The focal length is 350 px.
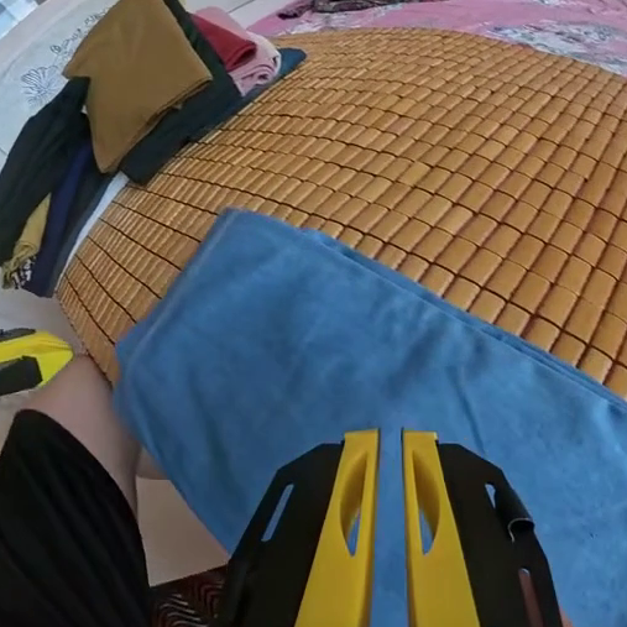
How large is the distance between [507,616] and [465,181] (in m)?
0.43

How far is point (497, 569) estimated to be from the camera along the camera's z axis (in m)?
0.05

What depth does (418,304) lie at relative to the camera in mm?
311

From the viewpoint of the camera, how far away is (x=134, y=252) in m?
0.58

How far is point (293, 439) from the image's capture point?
28.2 centimetres

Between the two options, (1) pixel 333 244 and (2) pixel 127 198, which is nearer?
(1) pixel 333 244

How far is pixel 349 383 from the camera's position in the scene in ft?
0.95

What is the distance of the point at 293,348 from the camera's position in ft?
1.08

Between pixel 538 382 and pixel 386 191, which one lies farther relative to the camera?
pixel 386 191

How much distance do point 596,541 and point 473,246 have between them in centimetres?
29.4

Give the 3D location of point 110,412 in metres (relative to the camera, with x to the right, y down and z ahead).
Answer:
(-0.294, 0.117, 0.446)

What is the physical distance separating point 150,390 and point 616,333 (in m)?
0.49

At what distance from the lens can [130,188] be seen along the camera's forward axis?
724 millimetres

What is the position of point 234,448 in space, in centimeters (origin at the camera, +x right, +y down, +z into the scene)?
(-7.7, 11.9, 30.3)

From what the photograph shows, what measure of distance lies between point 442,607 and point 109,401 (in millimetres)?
523

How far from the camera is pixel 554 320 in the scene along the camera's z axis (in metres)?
0.26

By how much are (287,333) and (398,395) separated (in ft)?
0.41

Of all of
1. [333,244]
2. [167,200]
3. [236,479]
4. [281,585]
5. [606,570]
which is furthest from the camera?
[167,200]

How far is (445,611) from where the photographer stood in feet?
0.14

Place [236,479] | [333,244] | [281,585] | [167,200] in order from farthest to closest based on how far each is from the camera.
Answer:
1. [167,200]
2. [333,244]
3. [236,479]
4. [281,585]

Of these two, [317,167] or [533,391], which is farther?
[317,167]

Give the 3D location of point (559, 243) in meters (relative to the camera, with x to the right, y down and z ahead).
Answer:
(0.242, -0.090, 0.302)

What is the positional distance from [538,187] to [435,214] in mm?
131
